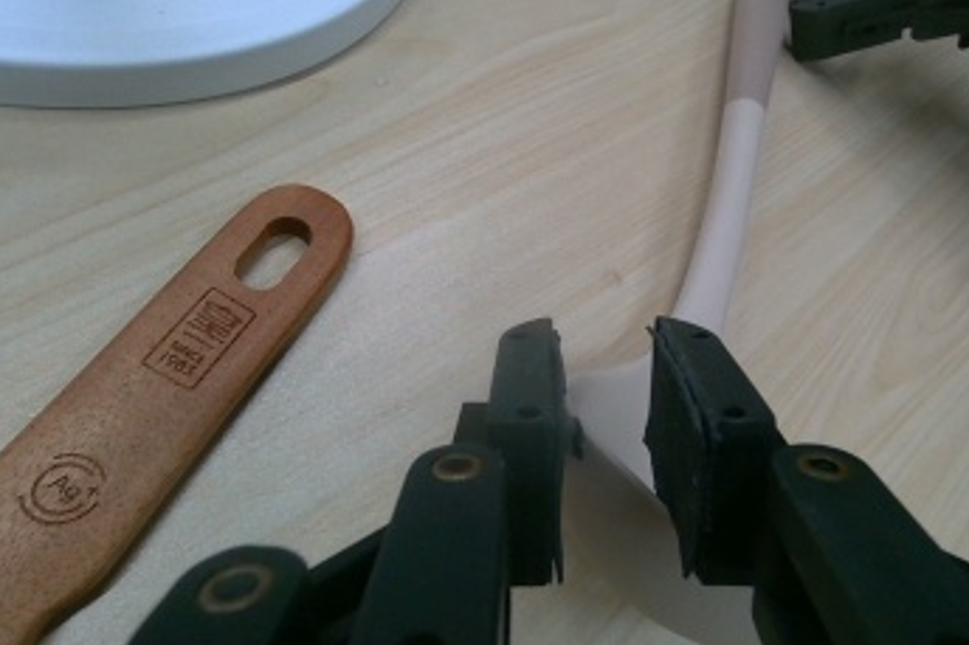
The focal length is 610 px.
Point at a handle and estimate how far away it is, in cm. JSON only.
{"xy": [52, 511], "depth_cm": 9.9}
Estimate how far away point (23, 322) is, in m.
0.114
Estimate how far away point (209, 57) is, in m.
0.138
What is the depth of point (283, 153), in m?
0.147
